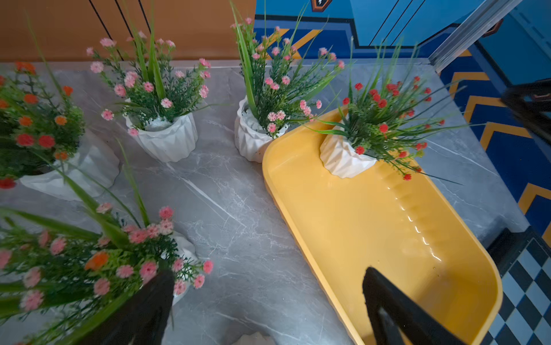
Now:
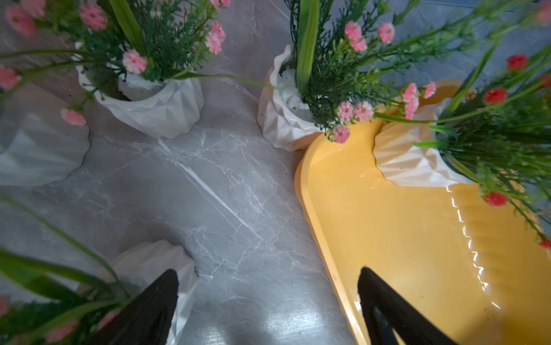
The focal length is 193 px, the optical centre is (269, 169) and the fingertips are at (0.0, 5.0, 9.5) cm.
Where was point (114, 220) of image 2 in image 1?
[135, 221]
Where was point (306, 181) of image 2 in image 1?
[268, 174]
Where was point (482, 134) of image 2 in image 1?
[358, 124]
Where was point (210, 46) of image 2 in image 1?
[201, 94]
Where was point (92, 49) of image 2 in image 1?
[142, 102]
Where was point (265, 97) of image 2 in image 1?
[237, 125]
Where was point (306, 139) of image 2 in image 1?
[265, 146]
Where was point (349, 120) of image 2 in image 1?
[274, 120]
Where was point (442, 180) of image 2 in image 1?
[359, 162]
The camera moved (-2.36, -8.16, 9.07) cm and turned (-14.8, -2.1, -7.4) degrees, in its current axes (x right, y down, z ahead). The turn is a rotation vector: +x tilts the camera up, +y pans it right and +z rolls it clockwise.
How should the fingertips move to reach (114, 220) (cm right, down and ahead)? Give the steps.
Same point in image 1: (135, 221)
Lens distortion: small
Without the rotation = (135, 221) rotated by (14.8, 2.1, 7.4) degrees = (146, 153)
Disparity in y = 153 − 220 = -67 px
Pixels from centre = 153 − 169 = -16 px
Depth = (focal length × move down − pixels from centre × move ahead) ÷ disparity = (193 × (-8.16) − (-16) × 9.07) ÷ (-67) = (-1574.88 − (-145.12)) ÷ (-67) = -1429.76 ÷ (-67) = 21.3 cm
Right of the camera ≈ -17.1 cm
Down from the camera ≈ 5.3 cm
Offset = (right, down, depth) − fingertips = (-17.1, 5.3, 21.3) − (0.0, 5.0, 9.5) = (-17.1, 0.3, 11.8) cm
Would the fingertips close on that exact spot? no
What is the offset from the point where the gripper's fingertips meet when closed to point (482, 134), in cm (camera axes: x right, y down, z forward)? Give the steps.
Same point in image 1: (358, 124)
Lens distortion: small
Without the rotation = (358, 124) rotated by (14.8, 2.1, 7.4) degrees = (385, 80)
Disparity in x = 385 − 482 = -97 px
Pixels from centre = 385 − 269 = 116 px
Depth = (focal length × move right − pixels from centre × move ahead) ÷ disparity = (193 × (-2.36) − 116 × 9.07) ÷ (-97) = (-455.48 − 1052.12) ÷ (-97) = -1507.6 ÷ (-97) = 15.5 cm
Right of the camera ≈ 17.1 cm
Down from the camera ≈ -2.6 cm
Offset = (right, down, depth) − fingertips = (17.1, -2.6, 15.5) − (0.0, 5.0, 9.5) = (17.1, -7.6, 6.0) cm
Would the fingertips close on that exact spot? no
